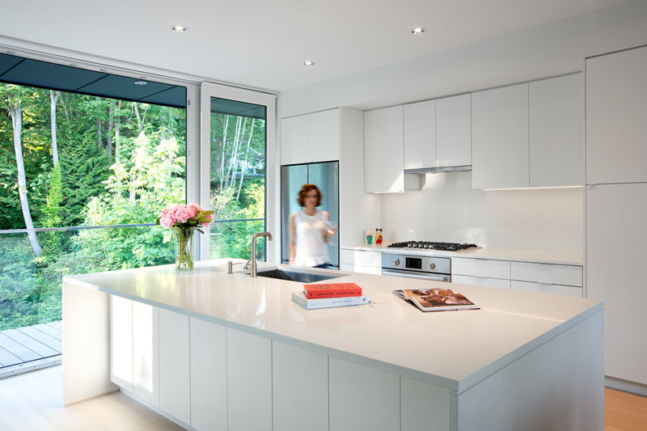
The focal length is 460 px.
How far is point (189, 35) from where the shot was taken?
3.47 m

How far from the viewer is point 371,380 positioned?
1499 mm

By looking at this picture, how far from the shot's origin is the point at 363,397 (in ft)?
5.00

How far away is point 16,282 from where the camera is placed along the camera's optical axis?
376 cm

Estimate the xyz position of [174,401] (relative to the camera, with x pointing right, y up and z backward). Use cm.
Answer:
(-80, -99, -245)

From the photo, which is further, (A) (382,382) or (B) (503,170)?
(B) (503,170)

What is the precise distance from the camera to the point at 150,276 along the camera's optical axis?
284 centimetres

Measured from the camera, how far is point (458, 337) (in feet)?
4.84

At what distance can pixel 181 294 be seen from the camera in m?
2.27

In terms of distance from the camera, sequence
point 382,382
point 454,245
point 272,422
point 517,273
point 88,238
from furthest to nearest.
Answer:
point 88,238, point 454,245, point 517,273, point 272,422, point 382,382

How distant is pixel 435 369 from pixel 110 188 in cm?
626

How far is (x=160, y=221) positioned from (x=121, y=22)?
1448 millimetres

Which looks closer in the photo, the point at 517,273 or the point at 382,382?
the point at 382,382

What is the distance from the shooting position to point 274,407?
1873 millimetres

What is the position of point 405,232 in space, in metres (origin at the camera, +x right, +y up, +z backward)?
(0.89, -0.18, -4.94)

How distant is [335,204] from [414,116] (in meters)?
1.17

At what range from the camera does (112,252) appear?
18.6 ft

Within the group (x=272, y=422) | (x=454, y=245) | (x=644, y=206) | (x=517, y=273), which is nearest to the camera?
(x=272, y=422)

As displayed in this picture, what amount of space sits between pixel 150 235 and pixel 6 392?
312 centimetres

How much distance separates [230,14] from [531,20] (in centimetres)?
210

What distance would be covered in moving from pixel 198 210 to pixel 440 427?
218 centimetres

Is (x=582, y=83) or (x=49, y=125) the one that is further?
(x=49, y=125)

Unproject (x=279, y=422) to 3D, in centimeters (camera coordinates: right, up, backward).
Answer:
(-18, -84, -185)
